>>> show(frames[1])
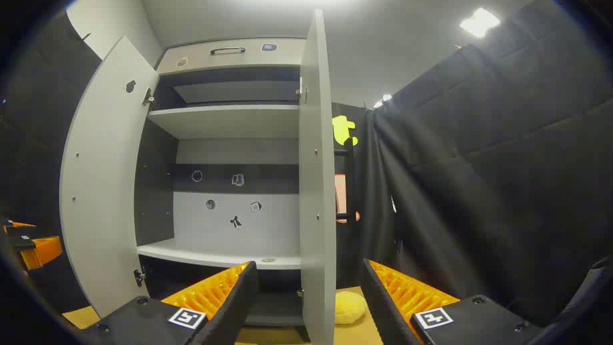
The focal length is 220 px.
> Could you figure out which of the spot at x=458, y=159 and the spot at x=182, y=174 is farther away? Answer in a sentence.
Between the spot at x=458, y=159 and the spot at x=182, y=174, the more distant from the lens is the spot at x=458, y=159.
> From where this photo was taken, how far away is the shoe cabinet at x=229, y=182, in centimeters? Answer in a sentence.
The shoe cabinet at x=229, y=182 sits 74.7 centimeters from the camera.
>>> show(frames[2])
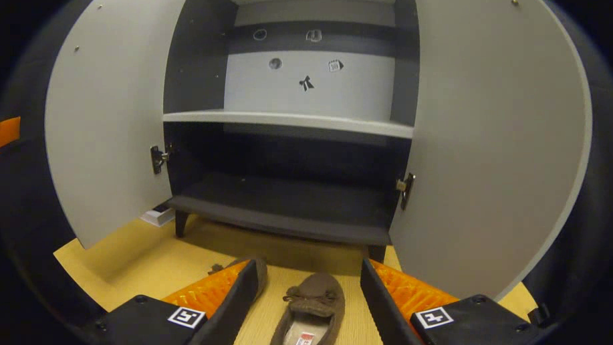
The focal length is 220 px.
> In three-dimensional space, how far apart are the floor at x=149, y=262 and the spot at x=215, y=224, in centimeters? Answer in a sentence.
Measured in 3D, the distance from the floor at x=149, y=262 to the spot at x=215, y=224 is 21.5 centimeters.
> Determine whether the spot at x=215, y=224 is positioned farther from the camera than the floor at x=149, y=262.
yes
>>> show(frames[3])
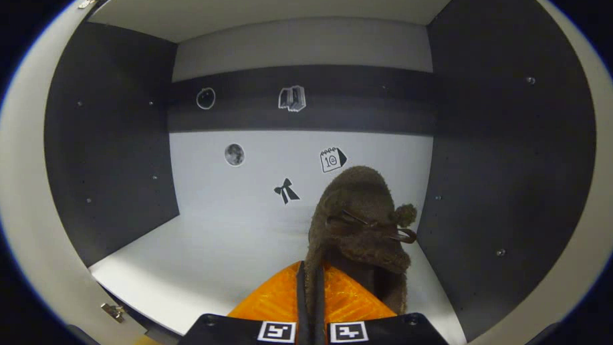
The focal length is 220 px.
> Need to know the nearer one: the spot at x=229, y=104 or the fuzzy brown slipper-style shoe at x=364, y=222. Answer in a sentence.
Between the fuzzy brown slipper-style shoe at x=364, y=222 and the spot at x=229, y=104, the nearer to the camera turns out to be the fuzzy brown slipper-style shoe at x=364, y=222.
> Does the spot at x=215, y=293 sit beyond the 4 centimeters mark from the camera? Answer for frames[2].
yes
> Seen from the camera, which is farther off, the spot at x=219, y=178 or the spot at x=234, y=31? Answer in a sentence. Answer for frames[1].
Comparing the spot at x=234, y=31 and the spot at x=219, y=178, the more distant object is the spot at x=219, y=178.
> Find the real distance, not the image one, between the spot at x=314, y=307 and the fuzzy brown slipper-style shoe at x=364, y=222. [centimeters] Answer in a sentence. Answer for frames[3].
The distance of the spot at x=314, y=307 from the fuzzy brown slipper-style shoe at x=364, y=222 is about 7.1 centimeters.
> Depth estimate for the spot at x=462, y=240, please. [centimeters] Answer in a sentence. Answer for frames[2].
The camera is separated from the spot at x=462, y=240 by 15.3 centimeters.
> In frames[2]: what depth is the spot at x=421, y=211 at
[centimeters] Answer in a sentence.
In camera coordinates, the spot at x=421, y=211 has a depth of 24.9 centimeters.
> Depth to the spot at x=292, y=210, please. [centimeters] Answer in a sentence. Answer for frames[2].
The distance from the camera to the spot at x=292, y=210 is 41.6 centimeters.
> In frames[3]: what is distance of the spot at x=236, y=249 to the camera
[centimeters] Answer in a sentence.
The camera is separated from the spot at x=236, y=249 by 32.3 centimeters.
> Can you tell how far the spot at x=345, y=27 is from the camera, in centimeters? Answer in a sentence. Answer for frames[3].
The spot at x=345, y=27 has a depth from the camera of 27.0 centimeters.
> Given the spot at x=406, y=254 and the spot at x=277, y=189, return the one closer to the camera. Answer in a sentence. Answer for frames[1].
Out of the spot at x=406, y=254 and the spot at x=277, y=189, closest to the camera is the spot at x=277, y=189.
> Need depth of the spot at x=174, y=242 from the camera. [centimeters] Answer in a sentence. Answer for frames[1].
By my estimate, the spot at x=174, y=242 is 62.7 centimeters from the camera.
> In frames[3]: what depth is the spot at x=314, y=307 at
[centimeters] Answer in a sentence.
The spot at x=314, y=307 has a depth from the camera of 8.4 centimeters.
